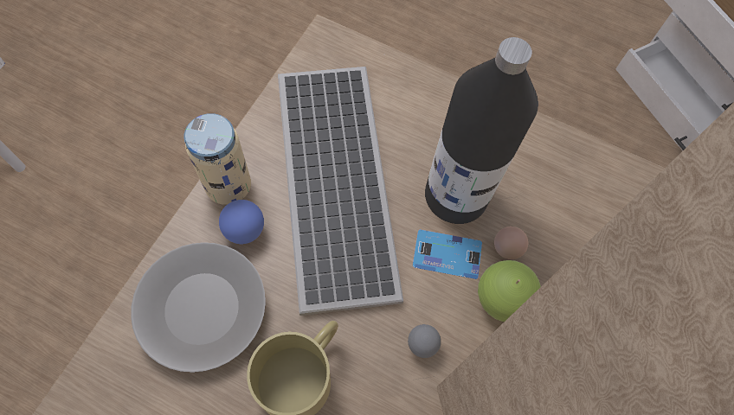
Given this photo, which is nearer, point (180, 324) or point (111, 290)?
point (180, 324)

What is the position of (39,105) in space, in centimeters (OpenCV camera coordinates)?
(-95.5, -29.9, 180.1)

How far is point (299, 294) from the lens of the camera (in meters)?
0.768

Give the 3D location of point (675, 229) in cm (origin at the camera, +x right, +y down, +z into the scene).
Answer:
(11.0, 0.8, 22.0)

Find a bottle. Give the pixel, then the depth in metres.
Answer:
[481,133], 0.619 metres

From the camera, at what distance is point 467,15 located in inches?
78.60

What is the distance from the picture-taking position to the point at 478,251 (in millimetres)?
814

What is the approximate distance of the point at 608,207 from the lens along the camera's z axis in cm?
84.8

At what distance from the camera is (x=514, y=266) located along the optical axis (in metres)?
0.740

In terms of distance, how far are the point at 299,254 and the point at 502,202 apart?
28.5cm

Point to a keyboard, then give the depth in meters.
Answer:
(337, 193), 0.825 meters

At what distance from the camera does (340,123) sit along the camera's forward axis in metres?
0.865

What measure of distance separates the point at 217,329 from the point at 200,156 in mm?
215

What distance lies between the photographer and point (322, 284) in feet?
2.527

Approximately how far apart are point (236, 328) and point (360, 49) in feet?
1.490

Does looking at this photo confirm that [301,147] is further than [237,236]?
Yes

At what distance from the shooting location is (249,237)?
0.772m

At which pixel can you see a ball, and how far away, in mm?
(511,242), 777 mm

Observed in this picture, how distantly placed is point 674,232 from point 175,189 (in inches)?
63.86
